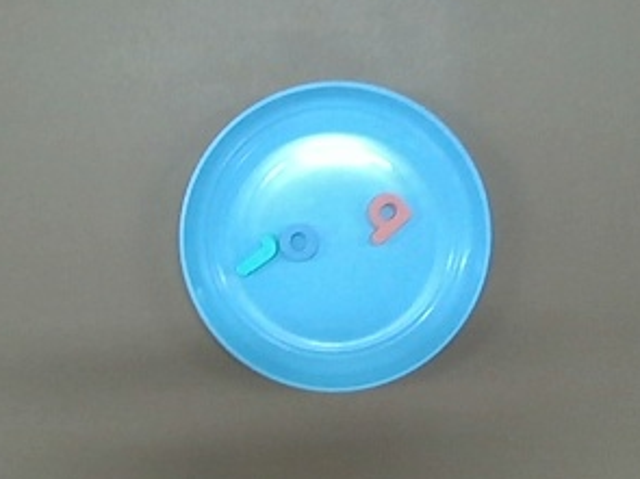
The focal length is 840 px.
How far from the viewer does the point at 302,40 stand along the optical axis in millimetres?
548

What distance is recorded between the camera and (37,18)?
0.540 meters

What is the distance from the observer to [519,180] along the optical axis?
56.1cm

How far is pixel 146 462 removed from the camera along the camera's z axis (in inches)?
22.24

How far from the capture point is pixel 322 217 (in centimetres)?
55.1

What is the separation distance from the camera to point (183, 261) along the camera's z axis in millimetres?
530

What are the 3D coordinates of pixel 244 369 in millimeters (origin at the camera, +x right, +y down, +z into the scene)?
(-51, 88, 563)

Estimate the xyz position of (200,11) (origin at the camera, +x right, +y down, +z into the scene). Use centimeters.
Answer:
(-7.7, -14.6, 54.4)

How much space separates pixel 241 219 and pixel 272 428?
0.143m

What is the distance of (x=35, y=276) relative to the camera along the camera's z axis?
55.3 cm

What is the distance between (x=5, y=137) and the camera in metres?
0.545

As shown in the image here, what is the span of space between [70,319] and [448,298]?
250 mm

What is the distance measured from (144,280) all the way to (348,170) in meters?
0.153

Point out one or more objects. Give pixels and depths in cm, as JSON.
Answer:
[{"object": "blue plate", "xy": [330, 337], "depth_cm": 55.4}]

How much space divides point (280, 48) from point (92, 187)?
0.153m
